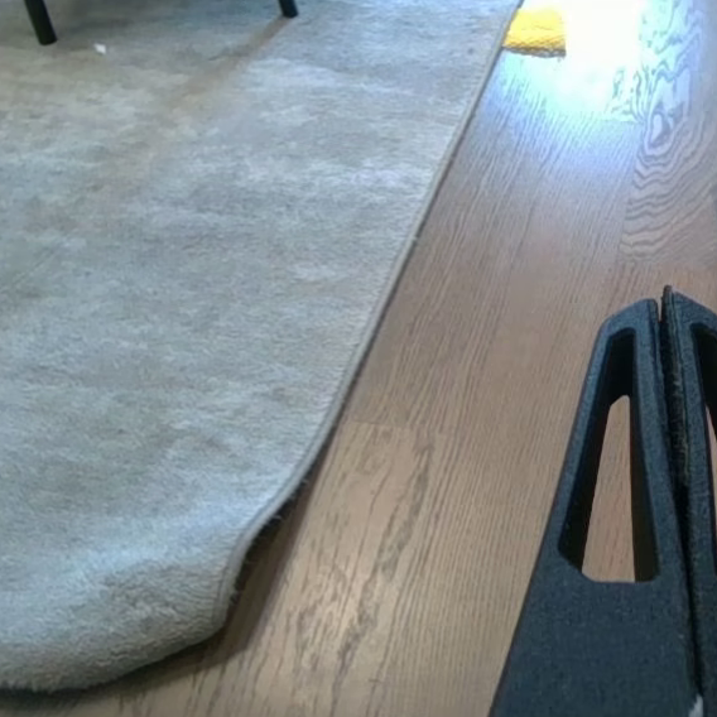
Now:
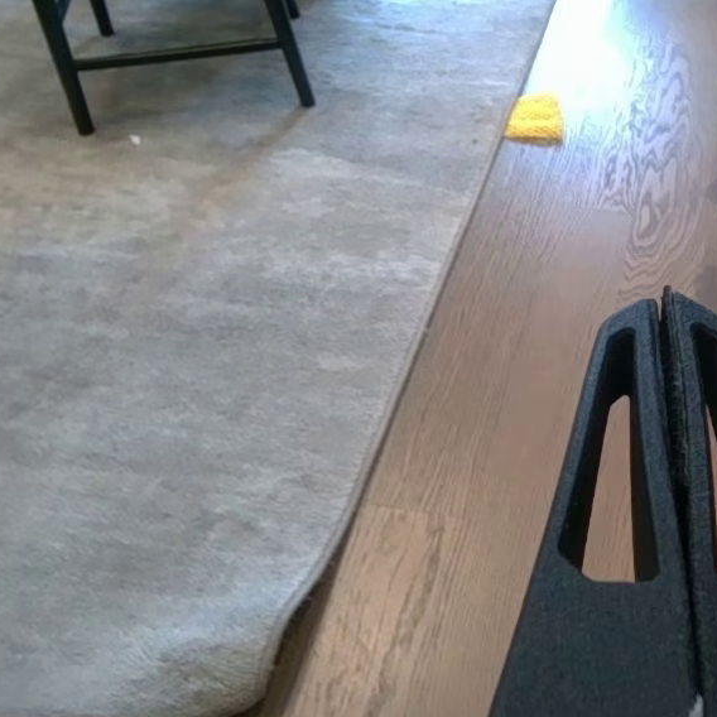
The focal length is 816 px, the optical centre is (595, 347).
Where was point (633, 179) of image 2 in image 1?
[643, 90]
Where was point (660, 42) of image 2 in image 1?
out of view
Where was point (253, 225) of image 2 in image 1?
[226, 133]
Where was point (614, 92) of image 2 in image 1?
[622, 5]
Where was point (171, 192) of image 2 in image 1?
[138, 101]
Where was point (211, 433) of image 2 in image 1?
[173, 345]
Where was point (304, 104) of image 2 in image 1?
[286, 14]
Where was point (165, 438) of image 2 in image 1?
[122, 350]
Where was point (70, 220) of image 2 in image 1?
[26, 128]
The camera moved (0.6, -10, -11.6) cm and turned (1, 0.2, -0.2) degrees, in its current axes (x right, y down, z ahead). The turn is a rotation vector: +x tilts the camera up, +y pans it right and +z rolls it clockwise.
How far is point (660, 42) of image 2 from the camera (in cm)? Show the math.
In image 1: out of view, so can't triangulate
Depth ≈ 179.9 cm
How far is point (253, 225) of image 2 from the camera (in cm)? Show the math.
In image 1: (226, 133)
Lens distortion: small
Corrected for the turn = (226, 133) rotated by (-1, -0.2, 0.2) degrees = (225, 147)
Parallax in y = 147 - 225 = -78 px
Pixels from centre = 147 - 347 = -200 px
Depth = (focal length · move down - pixels from centre · move ahead) / parallax = (816 · (-10) - (-200) · (-11.6)) / (-78) = (-8160 - 2320) / (-78) = -10480 / (-78) = 134.4 cm
